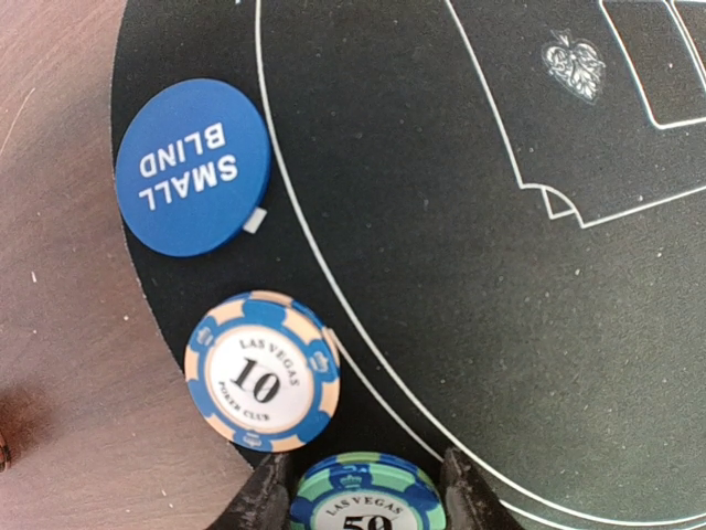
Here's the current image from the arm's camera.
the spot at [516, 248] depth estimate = 8.7 centimeters.
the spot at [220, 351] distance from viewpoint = 8.4 centimeters.
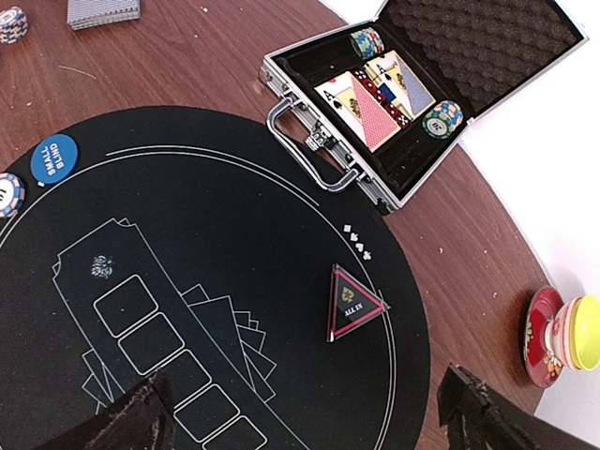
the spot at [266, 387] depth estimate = 23.6 centimeters.
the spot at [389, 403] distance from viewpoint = 26.7 centimeters.
